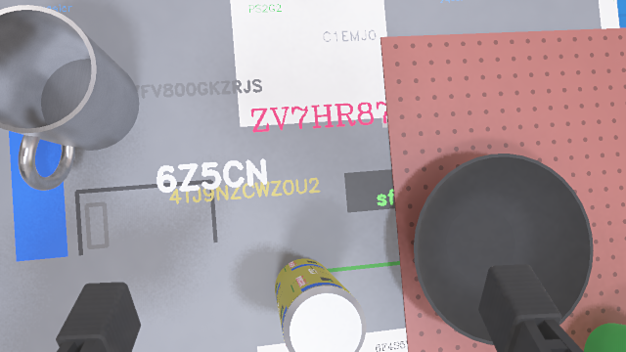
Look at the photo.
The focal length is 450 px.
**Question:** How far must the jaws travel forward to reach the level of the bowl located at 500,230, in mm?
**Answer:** 257 mm in the pointing direction.

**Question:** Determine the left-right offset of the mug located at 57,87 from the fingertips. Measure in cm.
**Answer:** That's 21.0 cm left.

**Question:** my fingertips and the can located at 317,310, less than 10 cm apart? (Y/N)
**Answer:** N

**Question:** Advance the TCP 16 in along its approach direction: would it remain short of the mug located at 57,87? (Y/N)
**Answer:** N

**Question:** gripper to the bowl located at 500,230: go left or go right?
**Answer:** The bowl located at 500,230? right.

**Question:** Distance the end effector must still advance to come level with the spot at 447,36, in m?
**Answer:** Approximately 0.364 m.

